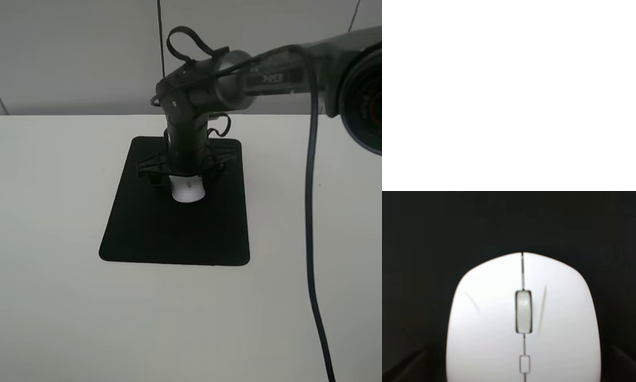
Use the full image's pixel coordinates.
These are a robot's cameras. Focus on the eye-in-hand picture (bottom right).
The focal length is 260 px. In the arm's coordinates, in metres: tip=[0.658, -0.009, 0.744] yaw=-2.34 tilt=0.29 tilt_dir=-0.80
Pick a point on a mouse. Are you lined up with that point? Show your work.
Mouse: pixel (524, 332)
Where the gripper would land: (517, 358)
Error right in the picture ≈ 0.002 m
Error up in the picture ≈ 0.017 m
Picture right, in the arm's axes = (cos(yaw), sin(yaw)) = (cos(-2.34), sin(-2.34)) = (-0.696, -0.718)
Picture up, in the arm's axes = (-sin(yaw), cos(yaw)) = (0.718, -0.696)
Move = error right × picture right + error up × picture up = 0.002 × (-0.696, -0.718) + 0.017 × (0.718, -0.696) = (0.011, -0.013) m
Target = tip + move = (0.658, -0.009) + (0.011, -0.013) = (0.669, -0.022) m
Distance to move = √(0.011² + (-0.013)²) = 0.017 m
Lined up (within 0.02 m)? 0.017 < 0.02, so yes
